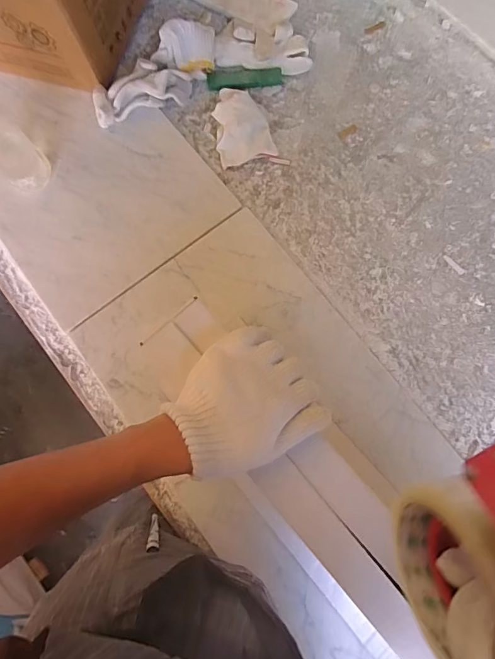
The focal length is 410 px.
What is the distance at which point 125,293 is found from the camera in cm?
56.0

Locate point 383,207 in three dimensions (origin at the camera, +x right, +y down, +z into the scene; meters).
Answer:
(0.196, -0.175, 0.585)

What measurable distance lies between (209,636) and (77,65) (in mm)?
703

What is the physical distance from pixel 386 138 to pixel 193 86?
30.8cm

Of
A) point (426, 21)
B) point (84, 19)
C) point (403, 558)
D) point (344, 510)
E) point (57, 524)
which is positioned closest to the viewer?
point (403, 558)

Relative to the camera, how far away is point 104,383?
0.534m

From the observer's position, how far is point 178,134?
616 mm

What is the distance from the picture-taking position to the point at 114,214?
0.588 metres

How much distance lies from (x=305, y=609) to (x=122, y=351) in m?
0.379

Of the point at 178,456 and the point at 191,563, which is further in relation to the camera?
the point at 191,563

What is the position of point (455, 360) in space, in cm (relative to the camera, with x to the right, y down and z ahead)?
(27.2, 4.1, 53.0)

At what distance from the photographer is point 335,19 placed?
2.171 ft

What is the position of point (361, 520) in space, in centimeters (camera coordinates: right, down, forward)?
(9.1, 15.4, 32.6)

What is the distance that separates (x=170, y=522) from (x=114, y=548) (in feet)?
0.236

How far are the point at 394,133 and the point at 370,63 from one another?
13.1cm

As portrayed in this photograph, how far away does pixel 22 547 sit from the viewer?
0.287 m

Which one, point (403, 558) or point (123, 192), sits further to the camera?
point (123, 192)

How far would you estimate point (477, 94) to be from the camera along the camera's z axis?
62.3cm

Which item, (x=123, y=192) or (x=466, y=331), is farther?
(x=123, y=192)

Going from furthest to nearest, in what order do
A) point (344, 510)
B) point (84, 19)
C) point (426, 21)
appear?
1. point (426, 21)
2. point (84, 19)
3. point (344, 510)

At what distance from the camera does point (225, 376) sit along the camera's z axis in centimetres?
33.9

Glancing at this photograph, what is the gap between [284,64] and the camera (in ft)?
2.077

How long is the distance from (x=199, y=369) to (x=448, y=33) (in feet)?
2.268
